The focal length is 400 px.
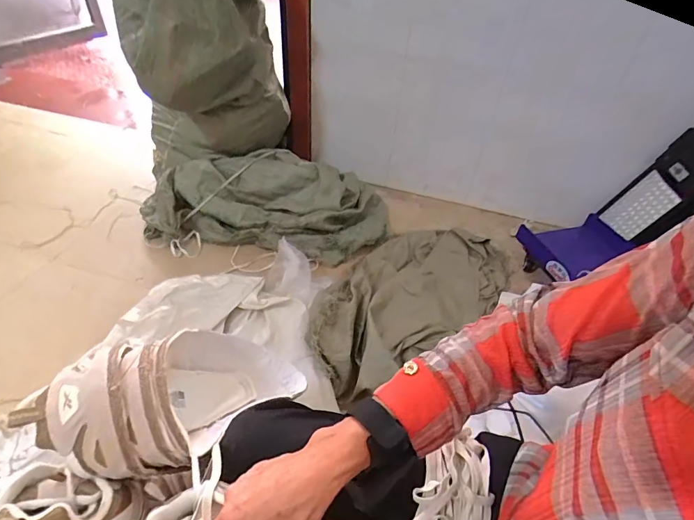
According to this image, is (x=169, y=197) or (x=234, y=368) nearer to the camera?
(x=234, y=368)

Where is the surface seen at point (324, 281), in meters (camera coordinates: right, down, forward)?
(-0.065, 0.062, 1.134)

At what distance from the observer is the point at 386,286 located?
1.058 meters

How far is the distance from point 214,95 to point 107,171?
534mm

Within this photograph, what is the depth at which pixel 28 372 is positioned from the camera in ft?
3.111

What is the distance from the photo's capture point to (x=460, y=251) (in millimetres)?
1232

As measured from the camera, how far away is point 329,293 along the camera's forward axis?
1013 mm

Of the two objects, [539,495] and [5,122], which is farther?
[5,122]

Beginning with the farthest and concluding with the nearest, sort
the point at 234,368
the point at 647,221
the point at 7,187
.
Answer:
the point at 7,187, the point at 647,221, the point at 234,368

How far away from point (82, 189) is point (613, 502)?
167.5 centimetres

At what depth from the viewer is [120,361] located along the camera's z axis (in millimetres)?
433

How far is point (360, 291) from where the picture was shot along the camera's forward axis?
3.476 feet

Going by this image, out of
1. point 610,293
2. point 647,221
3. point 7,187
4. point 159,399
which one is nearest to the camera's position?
point 610,293

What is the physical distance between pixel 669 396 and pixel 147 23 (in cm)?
114.0

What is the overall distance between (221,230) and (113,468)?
2.956ft

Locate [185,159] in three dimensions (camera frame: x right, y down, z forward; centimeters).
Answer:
(-54.9, -34.0, 138.0)

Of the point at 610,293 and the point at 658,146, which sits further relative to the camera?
the point at 658,146

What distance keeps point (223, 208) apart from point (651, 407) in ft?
4.189

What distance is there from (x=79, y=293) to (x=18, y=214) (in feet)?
1.565

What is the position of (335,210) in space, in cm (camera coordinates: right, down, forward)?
(-3.6, -15.2, 125.9)

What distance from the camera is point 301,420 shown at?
17.63 inches

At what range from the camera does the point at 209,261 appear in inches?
48.27

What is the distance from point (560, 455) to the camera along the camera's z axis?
25.7cm
